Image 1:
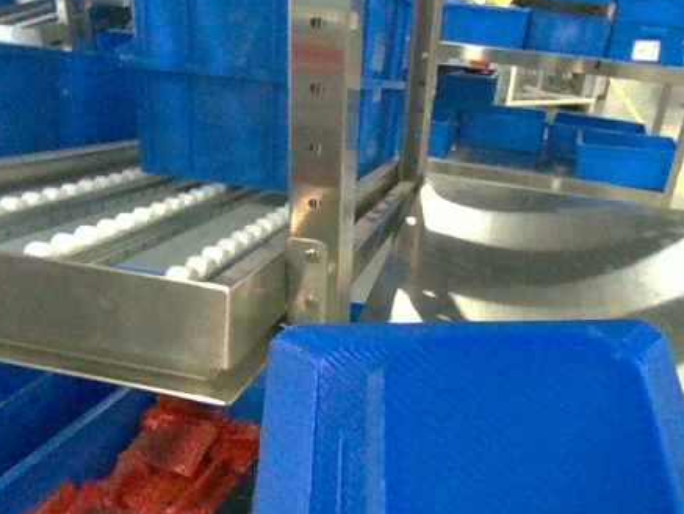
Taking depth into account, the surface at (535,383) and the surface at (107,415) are 1076 millimeters apart.
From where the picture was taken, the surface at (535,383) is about 64 millimeters away.
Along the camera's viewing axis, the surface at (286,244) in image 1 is 599 millimeters out.
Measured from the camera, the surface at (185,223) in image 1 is 865 millimeters away.
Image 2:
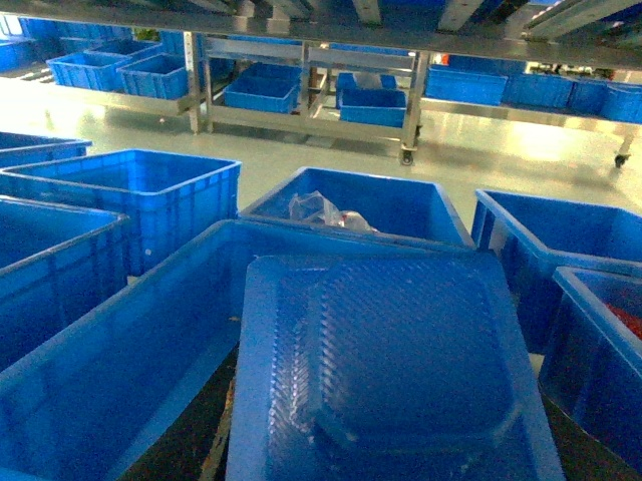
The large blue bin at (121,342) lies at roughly 352 millimeters from the camera.
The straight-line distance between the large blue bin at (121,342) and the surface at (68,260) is 172 millimeters.
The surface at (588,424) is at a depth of 418 millimeters.
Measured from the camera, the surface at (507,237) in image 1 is 970 millimeters away.
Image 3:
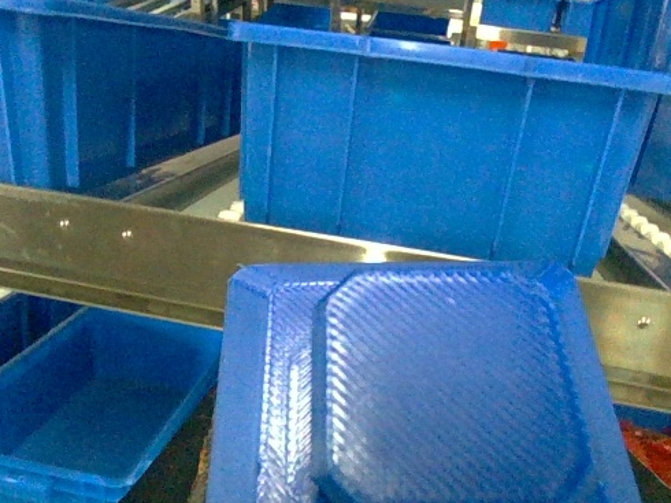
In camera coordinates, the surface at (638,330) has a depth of 420 millimeters.
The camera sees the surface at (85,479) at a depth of 695 millimeters.
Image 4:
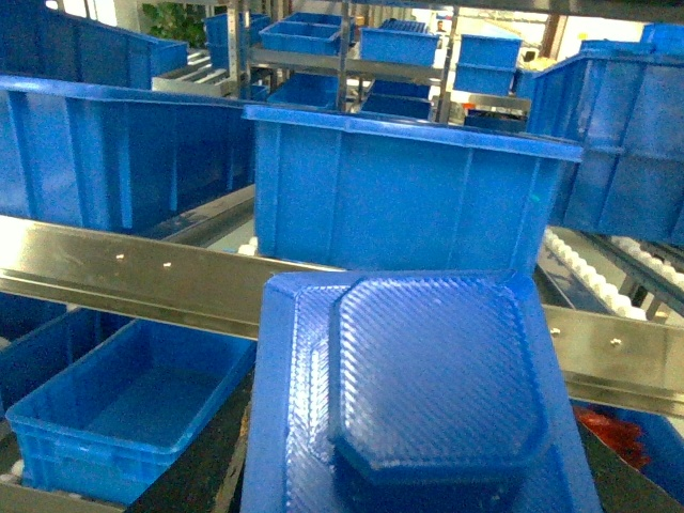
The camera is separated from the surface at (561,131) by 851 millimeters.
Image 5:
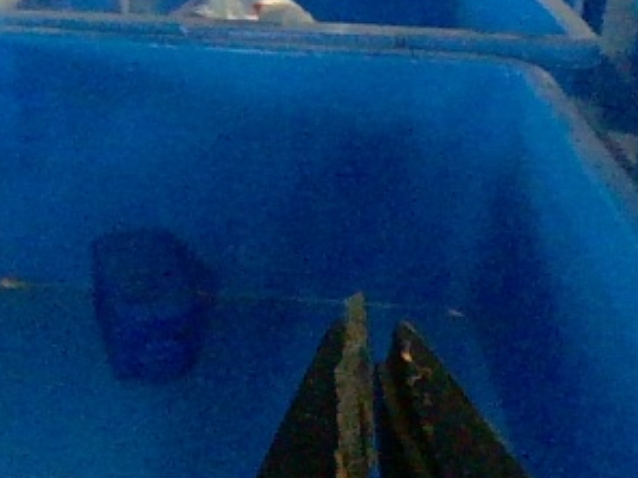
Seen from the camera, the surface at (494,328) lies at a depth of 453 millimeters.
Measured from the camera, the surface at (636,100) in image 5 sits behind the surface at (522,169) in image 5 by 262 millimeters.
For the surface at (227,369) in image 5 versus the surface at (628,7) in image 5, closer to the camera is the surface at (227,369) in image 5.
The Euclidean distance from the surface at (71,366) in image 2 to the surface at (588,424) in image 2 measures 482 millimeters.
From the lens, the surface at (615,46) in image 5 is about 727 millimeters away.
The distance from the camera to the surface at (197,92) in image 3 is 735 millimeters.
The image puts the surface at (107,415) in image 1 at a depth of 1033 millimeters.
